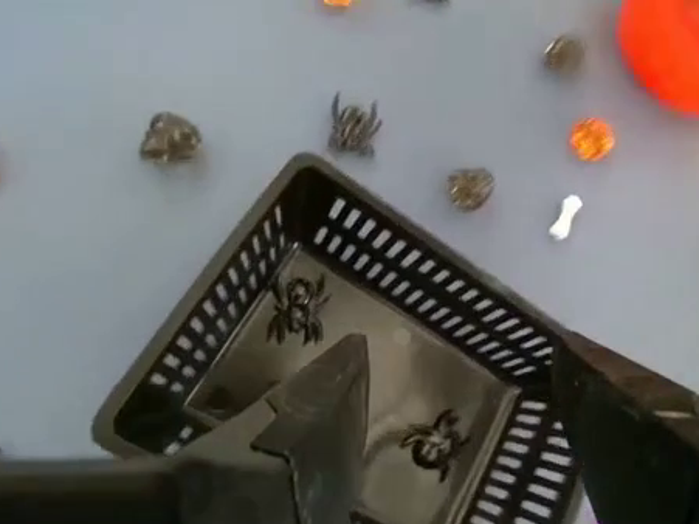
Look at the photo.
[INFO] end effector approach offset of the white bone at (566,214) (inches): 6.9
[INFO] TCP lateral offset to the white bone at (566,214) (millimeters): 76 to the right
